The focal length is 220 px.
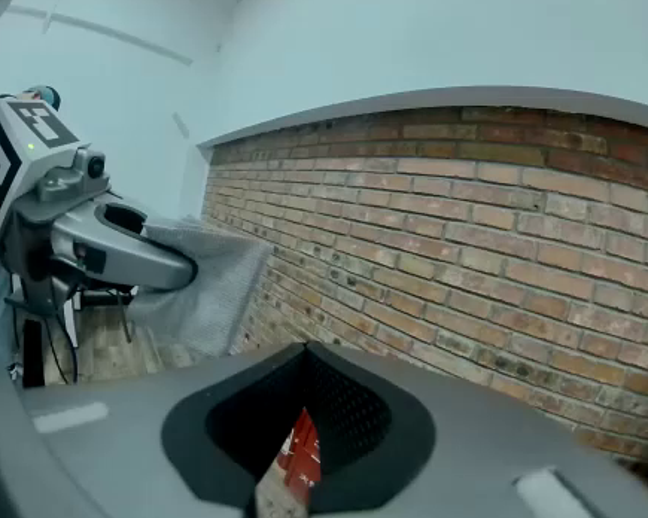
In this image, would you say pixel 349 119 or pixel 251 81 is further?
pixel 251 81

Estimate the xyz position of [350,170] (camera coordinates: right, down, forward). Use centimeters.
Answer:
(10.3, -32.8, 79.6)

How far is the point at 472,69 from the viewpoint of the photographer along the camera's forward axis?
388 millimetres

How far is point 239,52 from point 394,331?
6.458ft

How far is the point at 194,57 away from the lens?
1.333 meters

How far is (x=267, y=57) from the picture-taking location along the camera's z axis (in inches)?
36.89

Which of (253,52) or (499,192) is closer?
(499,192)

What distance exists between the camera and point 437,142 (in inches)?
23.47

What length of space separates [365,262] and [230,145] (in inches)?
53.53

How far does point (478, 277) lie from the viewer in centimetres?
54.2

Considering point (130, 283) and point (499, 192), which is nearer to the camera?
point (130, 283)

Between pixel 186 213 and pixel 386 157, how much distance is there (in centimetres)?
163.1

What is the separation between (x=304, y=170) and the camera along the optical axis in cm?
94.9

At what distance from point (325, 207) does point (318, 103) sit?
396 millimetres

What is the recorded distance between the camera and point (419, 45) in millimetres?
462

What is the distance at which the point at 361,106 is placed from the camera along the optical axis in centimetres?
65.0

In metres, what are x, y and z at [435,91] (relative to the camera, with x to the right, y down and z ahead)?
(0.303, -0.431, 0.469)

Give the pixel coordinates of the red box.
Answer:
(300, 447)
